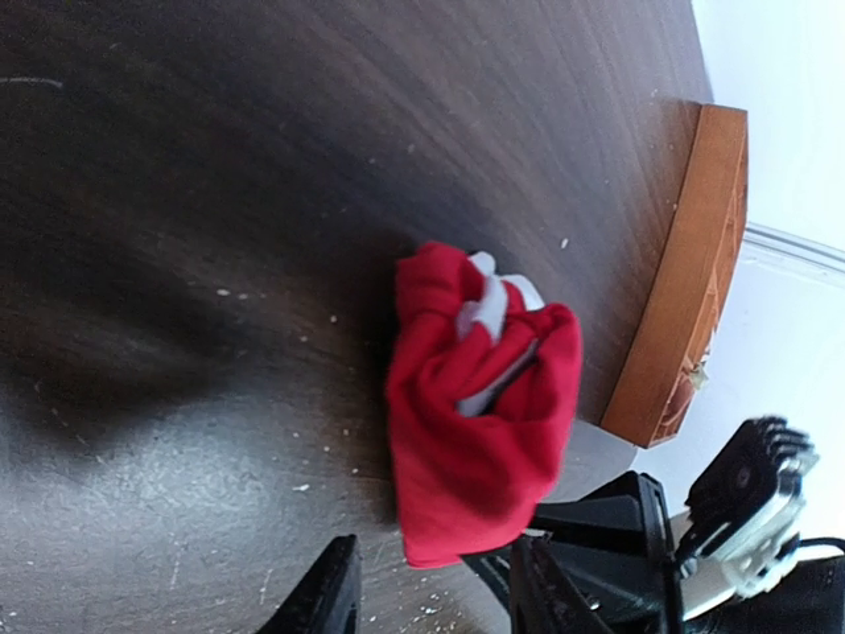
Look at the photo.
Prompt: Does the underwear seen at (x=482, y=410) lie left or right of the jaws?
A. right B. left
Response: A.

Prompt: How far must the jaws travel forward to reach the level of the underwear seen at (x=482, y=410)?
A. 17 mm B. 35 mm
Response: B.

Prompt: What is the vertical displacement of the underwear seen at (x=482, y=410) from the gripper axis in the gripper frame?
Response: Up by 18 mm

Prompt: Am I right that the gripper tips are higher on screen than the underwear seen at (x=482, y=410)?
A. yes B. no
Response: B.

